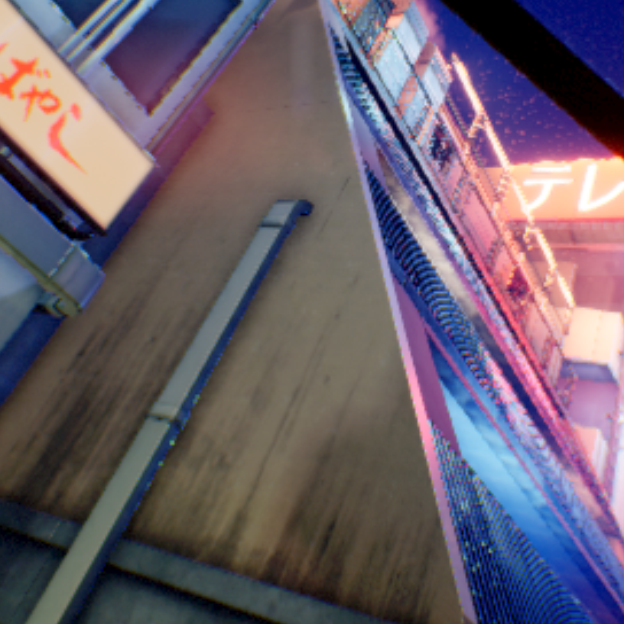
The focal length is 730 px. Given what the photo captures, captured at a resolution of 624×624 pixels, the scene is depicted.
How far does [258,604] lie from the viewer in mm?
5247

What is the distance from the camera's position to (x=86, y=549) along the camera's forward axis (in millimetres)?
6127

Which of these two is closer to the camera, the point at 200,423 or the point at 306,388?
the point at 306,388

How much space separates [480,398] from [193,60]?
17.9 ft

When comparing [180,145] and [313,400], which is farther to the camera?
[180,145]

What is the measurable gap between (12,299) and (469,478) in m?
3.95

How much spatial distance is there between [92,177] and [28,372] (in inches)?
142

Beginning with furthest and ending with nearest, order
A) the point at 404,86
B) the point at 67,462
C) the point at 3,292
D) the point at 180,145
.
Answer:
the point at 404,86
the point at 180,145
the point at 67,462
the point at 3,292

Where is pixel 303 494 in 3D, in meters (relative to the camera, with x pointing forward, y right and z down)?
(5.67, -0.01, 1.23)

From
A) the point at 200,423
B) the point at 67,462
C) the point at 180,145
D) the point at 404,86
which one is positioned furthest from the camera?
the point at 404,86

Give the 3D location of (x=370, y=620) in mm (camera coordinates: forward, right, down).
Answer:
(4770, 389, 1744)

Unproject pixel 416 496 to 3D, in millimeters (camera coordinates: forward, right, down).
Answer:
(5175, 729, 1169)

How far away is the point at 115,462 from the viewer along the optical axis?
691cm

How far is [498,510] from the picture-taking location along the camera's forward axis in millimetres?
7281

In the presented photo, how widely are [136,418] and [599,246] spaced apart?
29.0 m

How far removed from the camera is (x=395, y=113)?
15.0 m

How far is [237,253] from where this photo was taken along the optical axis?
784 centimetres

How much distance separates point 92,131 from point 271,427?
2.65m

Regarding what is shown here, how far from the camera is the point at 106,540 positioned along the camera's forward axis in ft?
20.0

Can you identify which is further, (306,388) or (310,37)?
(310,37)

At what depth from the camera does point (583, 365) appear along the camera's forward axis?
92.0ft

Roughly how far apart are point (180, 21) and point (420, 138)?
1014 centimetres

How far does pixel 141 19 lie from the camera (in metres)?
6.02
